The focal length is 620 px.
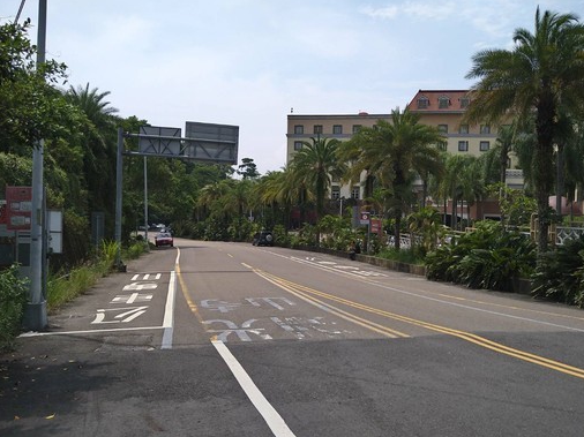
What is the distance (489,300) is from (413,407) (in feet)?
42.2

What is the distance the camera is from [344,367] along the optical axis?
8.35m

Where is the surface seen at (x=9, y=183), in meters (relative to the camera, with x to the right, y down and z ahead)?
(-8.11, -1.00, 18.14)

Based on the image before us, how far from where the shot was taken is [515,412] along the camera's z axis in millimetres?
6207

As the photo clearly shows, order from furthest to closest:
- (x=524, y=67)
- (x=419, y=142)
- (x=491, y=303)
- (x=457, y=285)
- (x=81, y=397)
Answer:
(x=419, y=142) > (x=457, y=285) > (x=524, y=67) > (x=491, y=303) > (x=81, y=397)

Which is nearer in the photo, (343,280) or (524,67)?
(524,67)

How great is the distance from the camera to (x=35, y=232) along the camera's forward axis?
12.5 metres

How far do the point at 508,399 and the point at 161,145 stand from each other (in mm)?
27903

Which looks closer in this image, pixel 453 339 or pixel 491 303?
pixel 453 339

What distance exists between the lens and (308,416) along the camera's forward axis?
6.16 m

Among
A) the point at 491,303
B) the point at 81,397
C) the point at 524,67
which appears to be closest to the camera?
the point at 81,397

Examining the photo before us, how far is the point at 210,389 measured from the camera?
7.32m

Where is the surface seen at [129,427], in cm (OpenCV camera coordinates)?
(-155, 199, 599)

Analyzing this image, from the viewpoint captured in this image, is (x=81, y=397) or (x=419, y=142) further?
(x=419, y=142)

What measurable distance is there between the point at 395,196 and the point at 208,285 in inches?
708

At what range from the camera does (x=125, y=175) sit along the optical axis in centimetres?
6505

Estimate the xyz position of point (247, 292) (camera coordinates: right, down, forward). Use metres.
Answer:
(-1.37, 2.27, 19.27)

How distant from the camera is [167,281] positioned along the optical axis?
79.0ft

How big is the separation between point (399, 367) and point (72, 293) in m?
12.6

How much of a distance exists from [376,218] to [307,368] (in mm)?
34393

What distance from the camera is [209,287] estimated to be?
69.4 ft

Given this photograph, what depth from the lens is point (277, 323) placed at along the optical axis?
1255 cm

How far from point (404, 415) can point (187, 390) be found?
8.49ft
